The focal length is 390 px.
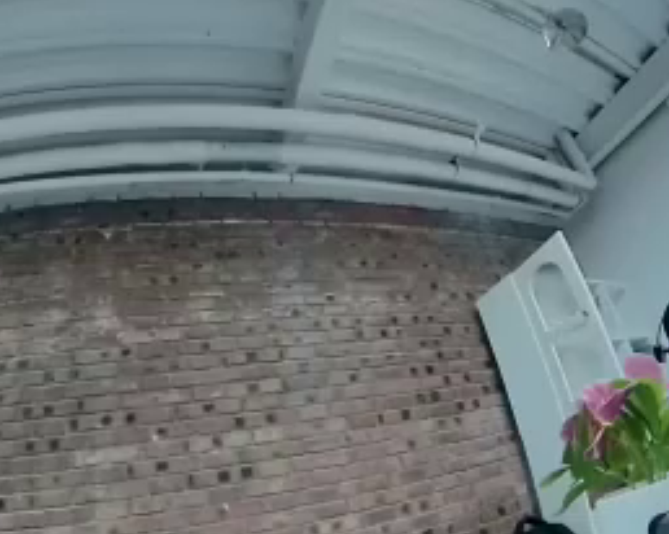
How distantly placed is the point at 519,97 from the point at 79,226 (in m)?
2.448

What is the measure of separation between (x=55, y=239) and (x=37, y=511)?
1.060m

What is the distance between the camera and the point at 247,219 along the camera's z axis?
180.8 centimetres

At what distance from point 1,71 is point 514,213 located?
2906 mm

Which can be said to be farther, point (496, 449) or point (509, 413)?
point (509, 413)

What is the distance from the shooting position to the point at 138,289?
4.645 feet

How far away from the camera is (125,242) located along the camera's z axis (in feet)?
5.000

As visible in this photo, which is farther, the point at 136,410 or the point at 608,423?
the point at 136,410

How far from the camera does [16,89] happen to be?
139.7 cm

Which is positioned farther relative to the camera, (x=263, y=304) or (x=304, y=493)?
(x=263, y=304)

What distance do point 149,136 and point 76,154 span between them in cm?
29.3

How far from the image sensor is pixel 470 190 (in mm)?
2318

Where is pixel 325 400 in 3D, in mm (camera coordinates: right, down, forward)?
(-31, 492, 1396)

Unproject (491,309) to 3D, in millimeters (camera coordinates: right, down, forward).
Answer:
(745, 178, 1810)

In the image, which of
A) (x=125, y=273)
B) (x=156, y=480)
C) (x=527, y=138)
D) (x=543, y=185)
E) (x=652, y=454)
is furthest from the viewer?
(x=527, y=138)

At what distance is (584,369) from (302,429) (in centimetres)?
111.6

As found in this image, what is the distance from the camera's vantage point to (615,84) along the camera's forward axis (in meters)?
2.356

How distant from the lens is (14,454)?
91.4 centimetres

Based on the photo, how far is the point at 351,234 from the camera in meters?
1.971

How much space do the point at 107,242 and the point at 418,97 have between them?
1711 millimetres

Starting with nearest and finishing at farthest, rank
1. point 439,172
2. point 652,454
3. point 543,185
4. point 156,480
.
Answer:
point 652,454 < point 156,480 < point 439,172 < point 543,185

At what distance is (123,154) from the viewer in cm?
143.4

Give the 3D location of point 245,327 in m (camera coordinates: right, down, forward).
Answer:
(-0.342, 0.225, 1.467)
